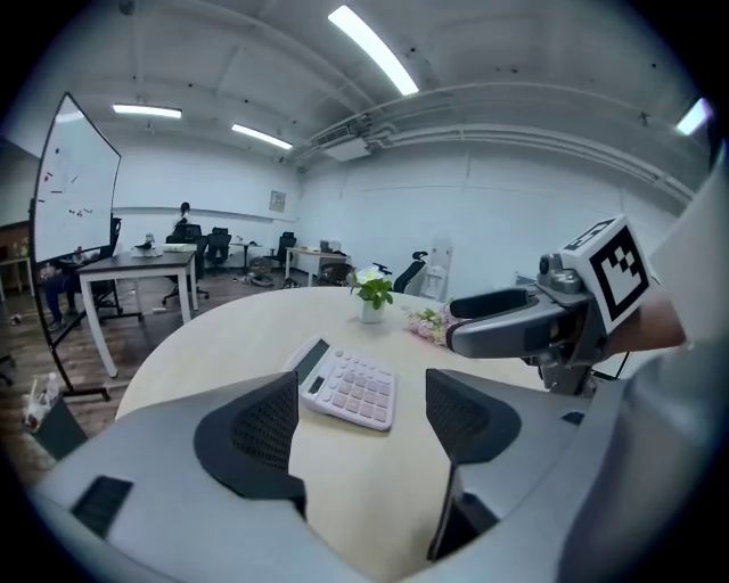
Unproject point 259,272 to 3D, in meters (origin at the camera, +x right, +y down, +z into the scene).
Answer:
(-2.480, -0.412, 3.691)

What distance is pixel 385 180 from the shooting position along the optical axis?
3.182 m

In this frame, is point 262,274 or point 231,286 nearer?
point 231,286

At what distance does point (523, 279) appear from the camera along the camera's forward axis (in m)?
1.662

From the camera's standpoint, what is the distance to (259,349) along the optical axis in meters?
0.296

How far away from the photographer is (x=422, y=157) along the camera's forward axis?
105.22 inches

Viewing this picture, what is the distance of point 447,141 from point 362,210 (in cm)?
216.4

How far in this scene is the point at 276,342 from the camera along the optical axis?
33.0cm

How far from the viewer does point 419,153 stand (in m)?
2.684

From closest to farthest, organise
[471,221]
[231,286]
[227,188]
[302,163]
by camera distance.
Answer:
[471,221], [231,286], [227,188], [302,163]

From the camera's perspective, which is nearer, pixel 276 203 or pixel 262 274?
pixel 262 274

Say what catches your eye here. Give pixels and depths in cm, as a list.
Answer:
- calculator (351, 387): 21.9 cm

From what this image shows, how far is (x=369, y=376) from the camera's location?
0.818ft

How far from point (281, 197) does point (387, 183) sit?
3.388 meters

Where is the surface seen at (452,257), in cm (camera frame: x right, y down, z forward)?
(143.4, -52.3, 258.7)

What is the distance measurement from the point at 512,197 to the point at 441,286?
178.9cm

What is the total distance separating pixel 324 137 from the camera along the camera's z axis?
278.3cm

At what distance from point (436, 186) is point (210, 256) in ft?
16.073
